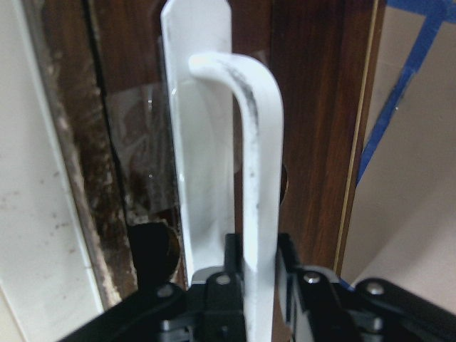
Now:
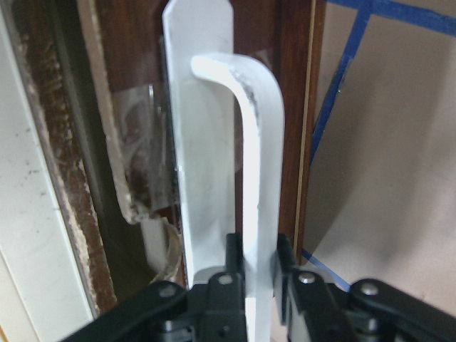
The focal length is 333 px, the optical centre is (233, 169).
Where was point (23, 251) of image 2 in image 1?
[46, 322]
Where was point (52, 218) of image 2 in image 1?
[82, 279]
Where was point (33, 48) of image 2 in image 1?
[68, 69]
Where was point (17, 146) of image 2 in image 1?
[42, 195]
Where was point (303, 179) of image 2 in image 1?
[348, 204]
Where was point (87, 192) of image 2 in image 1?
[127, 246]
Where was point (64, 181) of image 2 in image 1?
[100, 236]
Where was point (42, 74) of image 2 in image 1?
[78, 103]
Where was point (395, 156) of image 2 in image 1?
out of view
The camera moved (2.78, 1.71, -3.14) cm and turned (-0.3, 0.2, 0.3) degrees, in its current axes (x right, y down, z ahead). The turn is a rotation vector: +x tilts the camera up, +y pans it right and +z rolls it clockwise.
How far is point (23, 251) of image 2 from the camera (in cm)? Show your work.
Same point in image 1: (46, 322)
Lens distortion: small
Without the rotation = (46, 322) rotated by (0.3, -0.2, -0.3) degrees = (46, 321)
Disparity in y = 321 - 251 = 70 px
Pixels from centre = 321 - 169 = 152 px
Depth = (focal length * move down - pixels from centre * move ahead) / disparity = (333 * 1.71 - 152 * (-3.14)) / 70 = (569.43 - (-477.28)) / 70 = 1046.71 / 70 = 15.0 cm
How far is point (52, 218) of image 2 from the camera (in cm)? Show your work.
Same point in image 1: (82, 279)
Lens distortion: small
Without the rotation = (82, 279) rotated by (0.3, -0.2, -0.3) degrees = (81, 278)
Disparity in y = 278 - 218 = 60 px
Pixels from centre = 278 - 169 = 109 px
Depth = (focal length * move down - pixels from centre * move ahead) / disparity = (333 * 1.71 - 109 * (-3.14)) / 60 = (569.43 - (-342.26)) / 60 = 911.69 / 60 = 15.2 cm
